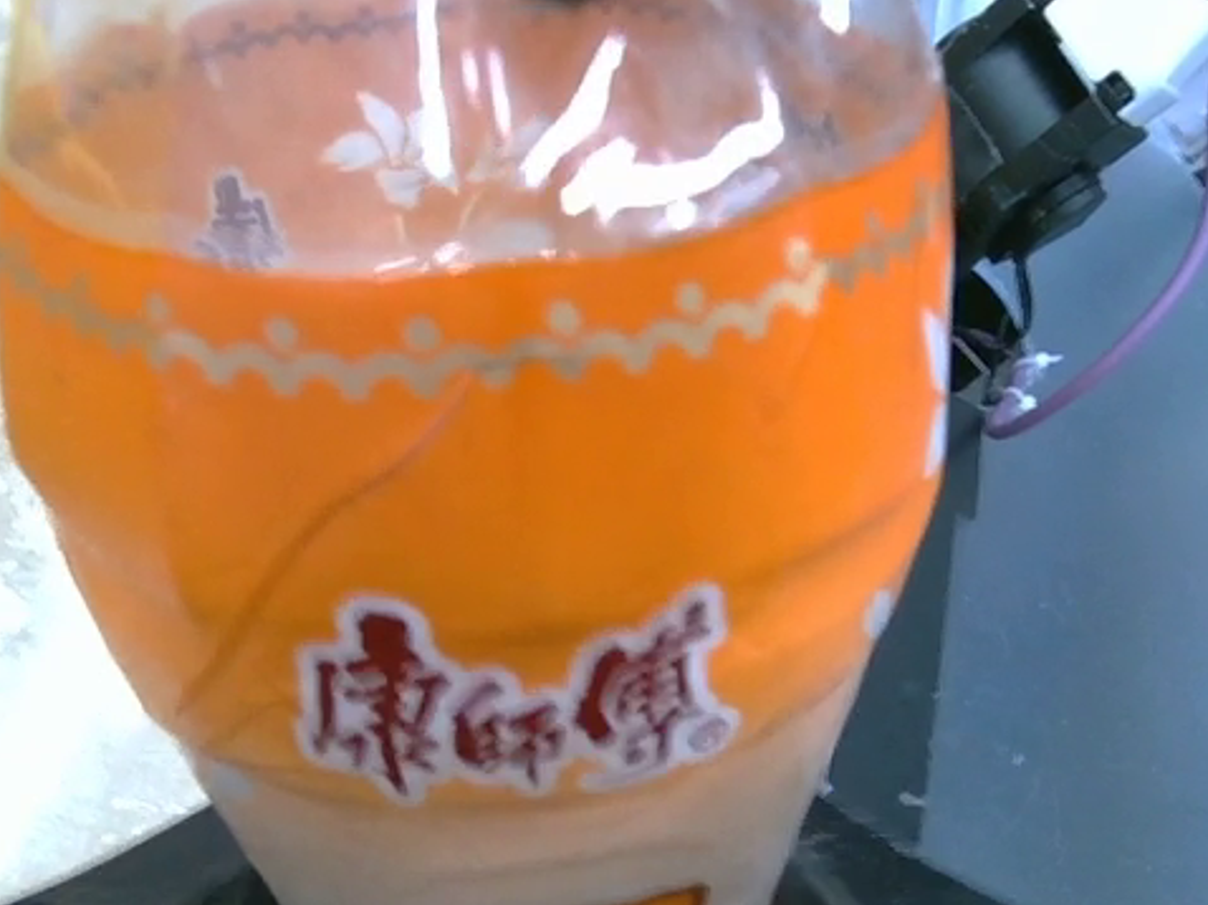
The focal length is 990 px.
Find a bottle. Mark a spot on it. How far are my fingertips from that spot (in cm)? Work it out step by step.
Where the fingertips would meet: pixel (548, 722), depth ≈ 14.8 cm
Bottle: pixel (471, 337), depth ≈ 4.7 cm
Ahead = object depth - fingertip depth = 4.7 - 14.8 = -10.1 cm
Right of the fingertips ≈ 0.2 cm
Down from the fingertips ≈ -3.5 cm
Straight-line distance = √(ahead² + right² + down²) = √((-10.1)² + 0.2² + (-3.5)²) = 10.7 cm
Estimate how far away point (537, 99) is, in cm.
4.9
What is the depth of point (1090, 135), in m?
0.362
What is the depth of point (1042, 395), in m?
0.518
